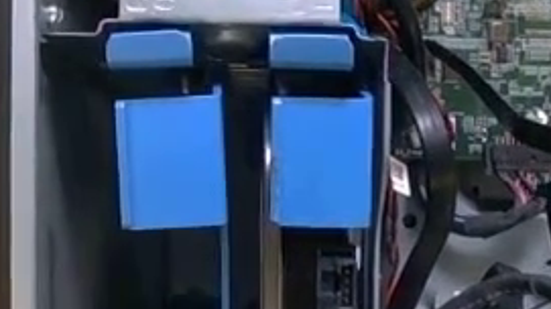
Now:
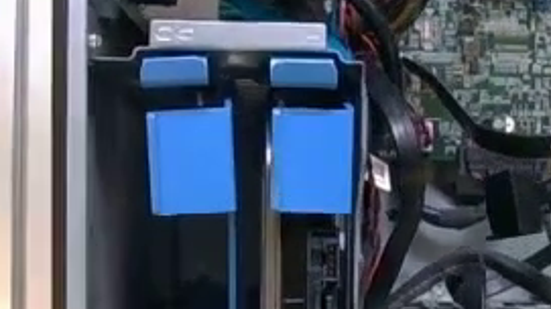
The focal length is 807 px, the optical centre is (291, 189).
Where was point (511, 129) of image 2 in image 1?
[547, 124]
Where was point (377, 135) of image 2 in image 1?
[396, 130]
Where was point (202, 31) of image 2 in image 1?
[185, 0]
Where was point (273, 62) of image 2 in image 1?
[273, 37]
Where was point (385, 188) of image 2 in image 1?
[403, 191]
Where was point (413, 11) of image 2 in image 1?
out of view
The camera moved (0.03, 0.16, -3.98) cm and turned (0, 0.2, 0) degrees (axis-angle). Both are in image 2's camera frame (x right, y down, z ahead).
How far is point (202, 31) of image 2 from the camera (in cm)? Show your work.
Same point in image 1: (185, 0)
Lens distortion: small
With the camera's turn undone = (185, 0) rotated by (0, -0.2, 0) degrees = (182, 0)
Parallax in y = 0 - 31 = -31 px
Pixels from centre = 0 - 189 = -189 px
Depth = (focal length * move down - pixels from centre * move ahead) / parallax = (807 * 0.16 - (-189) * (-3.98)) / (-31) = (129.12 - 752.22) / (-31) = -623.1 / (-31) = 20.1 cm
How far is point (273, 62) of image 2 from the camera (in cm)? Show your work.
Same point in image 1: (273, 37)
Lens distortion: small
With the camera's turn undone = (273, 37) rotated by (0, -0.2, 0) degrees = (270, 37)
Parallax in y = 37 - 62 = -25 px
Pixels from centre = 37 - 189 = -152 px
Depth = (focal length * move down - pixels from centre * move ahead) / parallax = (807 * 0.16 - (-152) * (-3.98)) / (-25) = (129.12 - 604.96) / (-25) = -475.84 / (-25) = 19.0 cm
